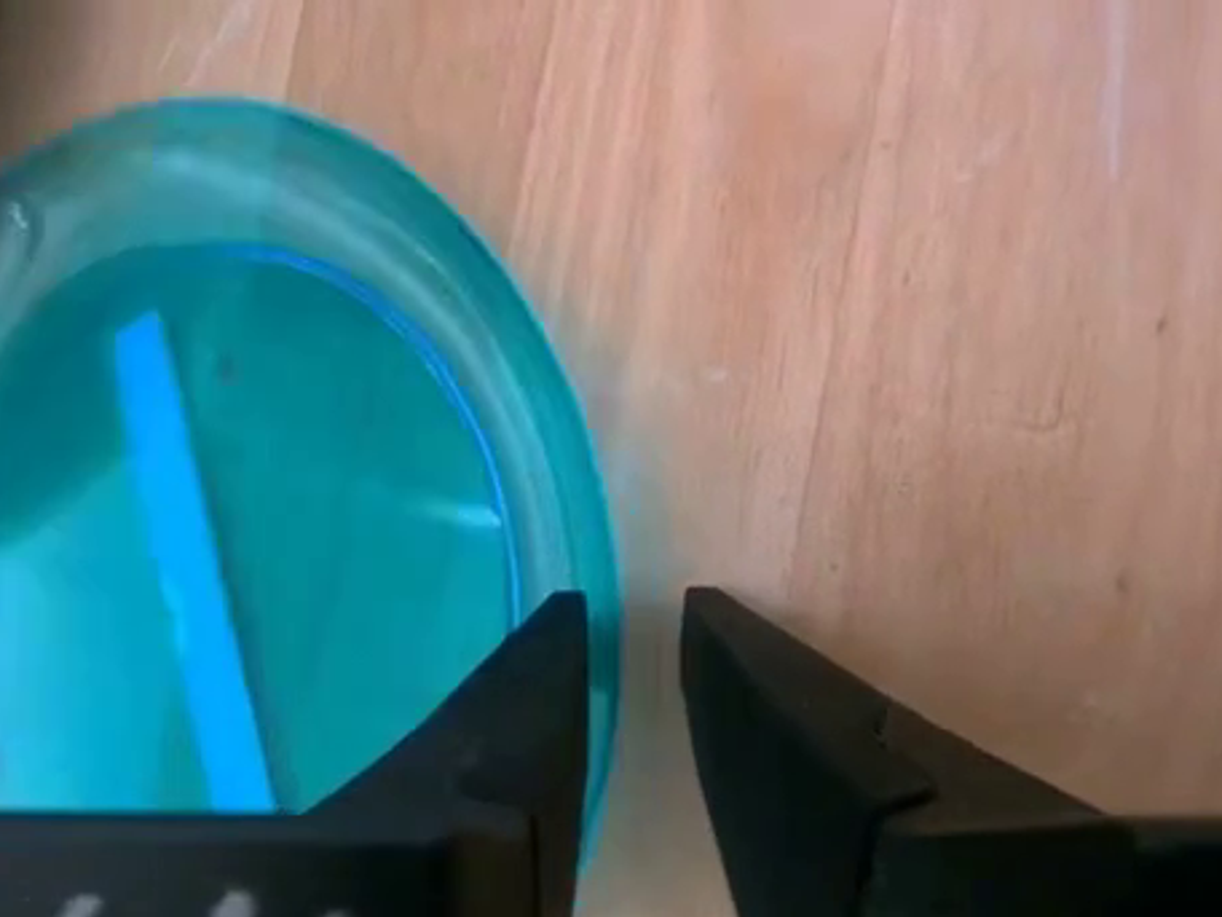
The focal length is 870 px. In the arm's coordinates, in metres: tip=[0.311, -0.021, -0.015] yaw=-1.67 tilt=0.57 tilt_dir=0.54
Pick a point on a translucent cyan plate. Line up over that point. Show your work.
Translucent cyan plate: pixel (207, 427)
Going straight down, the gripper lands at: (633, 642)
Gap right in the picture ~ -0.069 m
Gap up in the picture ~ 0.032 m
Picture right, in the arm's axes = (cos(yaw), sin(yaw)) = (cos(-1.67), sin(-1.67)) = (-0.099, -0.995)
Picture up, in the arm's axes = (-sin(yaw), cos(yaw)) = (0.995, -0.099)
Move = gap right * picture right + gap up * picture up = -0.069 * (-0.099, -0.995) + 0.032 * (0.995, -0.099) = (0.039, 0.065) m
Goal = tip + move = (0.311, -0.021) + (0.039, 0.065) = (0.350, 0.044) m
Length of the move = sqrt(0.039**2 + 0.065**2) = 0.076 m
Already lined up (within 0.02 m)? 0.076 >= 0.02, so no
